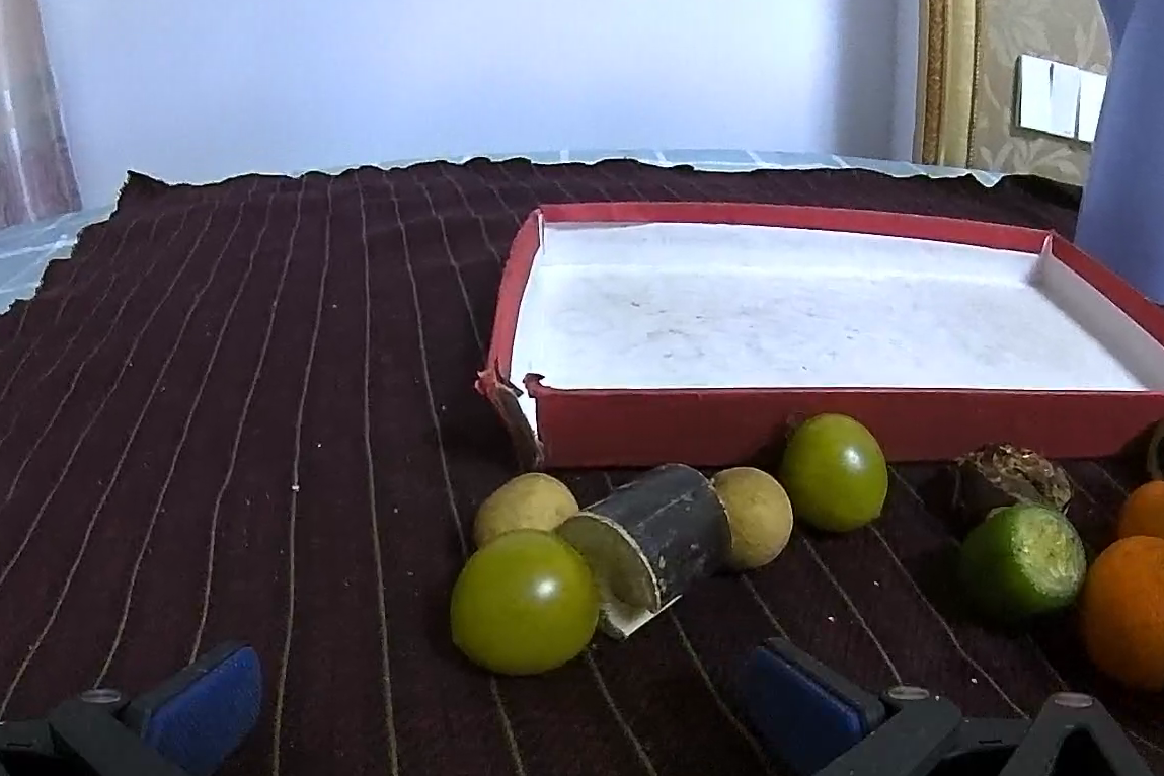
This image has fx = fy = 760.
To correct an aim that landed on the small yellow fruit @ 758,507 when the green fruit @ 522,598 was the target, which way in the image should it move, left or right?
left
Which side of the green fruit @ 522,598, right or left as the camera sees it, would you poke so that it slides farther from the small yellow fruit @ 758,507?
right
